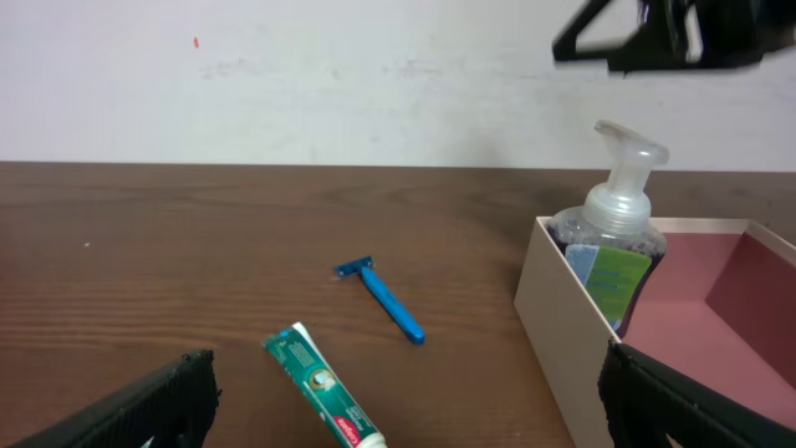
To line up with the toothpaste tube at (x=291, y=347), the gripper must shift left.
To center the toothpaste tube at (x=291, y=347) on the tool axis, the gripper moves 8.0cm left and 14.0cm down.
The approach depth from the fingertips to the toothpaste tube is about 15.6cm.
